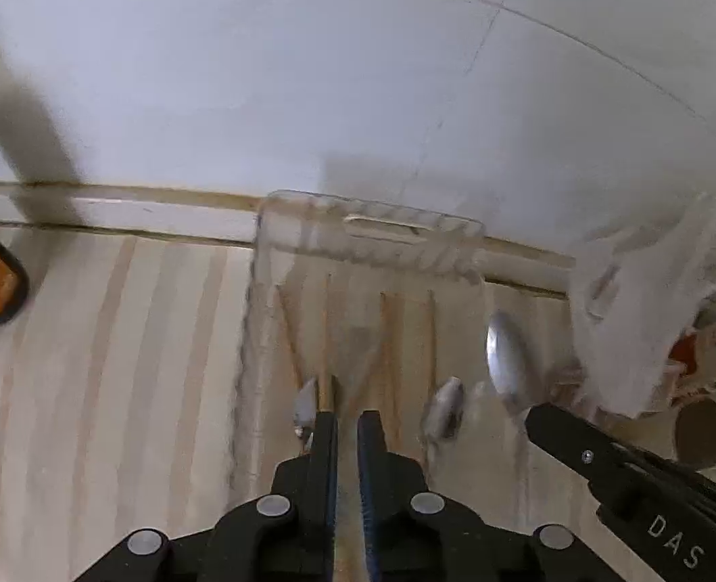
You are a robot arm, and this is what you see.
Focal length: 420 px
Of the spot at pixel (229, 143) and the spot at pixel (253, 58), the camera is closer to the spot at pixel (253, 58).
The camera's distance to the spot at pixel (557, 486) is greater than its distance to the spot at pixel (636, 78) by 5.0 inches.
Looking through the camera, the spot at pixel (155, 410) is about 10.2 inches away.
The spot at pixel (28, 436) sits 8.8 inches from the camera.
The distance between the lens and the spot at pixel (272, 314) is 12.1 inches.
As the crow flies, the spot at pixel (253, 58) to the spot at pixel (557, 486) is 15.0 inches.
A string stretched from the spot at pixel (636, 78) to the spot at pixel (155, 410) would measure 14.6 inches.
